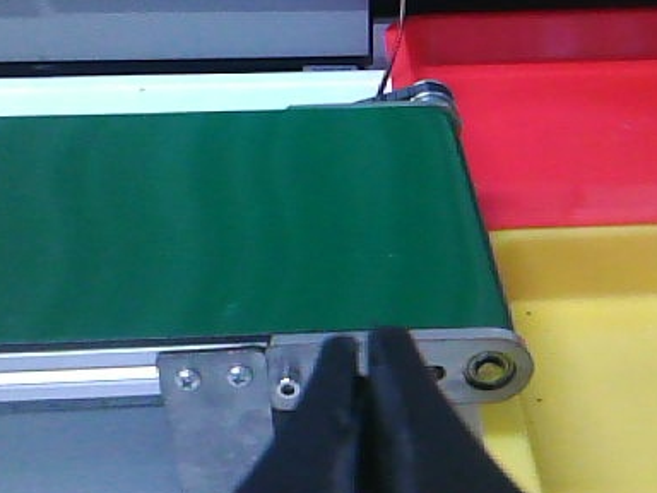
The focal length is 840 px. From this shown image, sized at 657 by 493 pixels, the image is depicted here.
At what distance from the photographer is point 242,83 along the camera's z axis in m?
0.57

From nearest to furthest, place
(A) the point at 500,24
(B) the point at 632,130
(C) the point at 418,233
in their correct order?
(C) the point at 418,233
(B) the point at 632,130
(A) the point at 500,24

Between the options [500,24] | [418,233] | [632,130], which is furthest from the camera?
[500,24]

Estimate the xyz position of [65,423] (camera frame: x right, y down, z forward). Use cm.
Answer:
(-9.9, 6.6, 33.2)

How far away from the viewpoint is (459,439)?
0.281ft

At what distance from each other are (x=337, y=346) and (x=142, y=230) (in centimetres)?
21.4

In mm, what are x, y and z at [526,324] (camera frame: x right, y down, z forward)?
(85, 33, 363)

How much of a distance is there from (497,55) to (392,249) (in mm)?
318

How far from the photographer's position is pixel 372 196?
32.5 cm

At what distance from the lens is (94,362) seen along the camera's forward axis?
266mm

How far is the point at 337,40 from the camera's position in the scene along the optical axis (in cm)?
57.9

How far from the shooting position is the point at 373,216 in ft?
1.03

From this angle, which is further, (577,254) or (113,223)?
(577,254)

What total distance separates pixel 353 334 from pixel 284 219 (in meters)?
0.07

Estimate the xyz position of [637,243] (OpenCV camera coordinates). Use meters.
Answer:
(0.134, -0.001, 0.365)

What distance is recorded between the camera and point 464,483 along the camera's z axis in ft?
0.26

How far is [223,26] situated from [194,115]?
211 mm

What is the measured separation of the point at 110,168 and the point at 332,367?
0.27 m

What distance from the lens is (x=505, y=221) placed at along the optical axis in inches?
14.64

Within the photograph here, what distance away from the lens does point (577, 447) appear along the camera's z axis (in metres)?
0.31

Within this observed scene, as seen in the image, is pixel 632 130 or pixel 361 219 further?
pixel 632 130

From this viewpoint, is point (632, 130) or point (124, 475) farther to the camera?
point (632, 130)

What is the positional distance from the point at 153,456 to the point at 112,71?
0.35 meters
